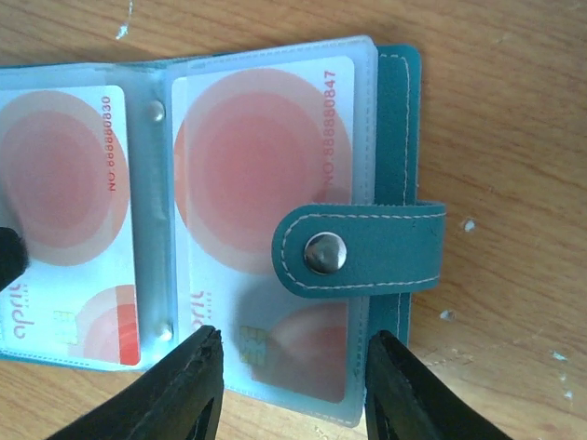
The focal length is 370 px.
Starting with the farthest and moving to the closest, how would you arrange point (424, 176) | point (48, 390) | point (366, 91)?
point (48, 390), point (424, 176), point (366, 91)

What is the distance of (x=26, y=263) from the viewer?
0.116 metres

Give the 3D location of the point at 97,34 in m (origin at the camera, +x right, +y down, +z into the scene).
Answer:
(-0.064, -0.060, 0.117)

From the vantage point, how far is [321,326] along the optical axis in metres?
0.093

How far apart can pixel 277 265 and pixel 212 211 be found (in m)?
0.033

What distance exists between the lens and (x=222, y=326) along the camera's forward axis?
104 mm

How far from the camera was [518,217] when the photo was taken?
0.101 meters

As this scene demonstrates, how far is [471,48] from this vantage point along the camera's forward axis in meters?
0.098

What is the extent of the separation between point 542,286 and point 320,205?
0.241ft

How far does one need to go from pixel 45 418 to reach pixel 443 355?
0.494 ft

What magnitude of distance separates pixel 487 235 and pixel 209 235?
7.9cm

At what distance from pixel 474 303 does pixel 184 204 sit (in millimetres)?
89

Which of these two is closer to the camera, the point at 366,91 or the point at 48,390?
the point at 366,91

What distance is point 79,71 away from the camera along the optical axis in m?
0.103

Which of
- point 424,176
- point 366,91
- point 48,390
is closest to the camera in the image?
point 366,91

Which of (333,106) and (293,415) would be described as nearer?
(333,106)

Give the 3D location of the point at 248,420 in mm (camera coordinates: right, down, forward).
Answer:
(-16, 69, 125)

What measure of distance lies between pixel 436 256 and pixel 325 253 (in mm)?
29

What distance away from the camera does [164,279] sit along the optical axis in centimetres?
11.4

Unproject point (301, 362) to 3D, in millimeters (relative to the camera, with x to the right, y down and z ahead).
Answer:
(2, 38, 96)

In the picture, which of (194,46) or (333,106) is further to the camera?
(194,46)

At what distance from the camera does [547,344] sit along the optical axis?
0.104 meters

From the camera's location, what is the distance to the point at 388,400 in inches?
2.96
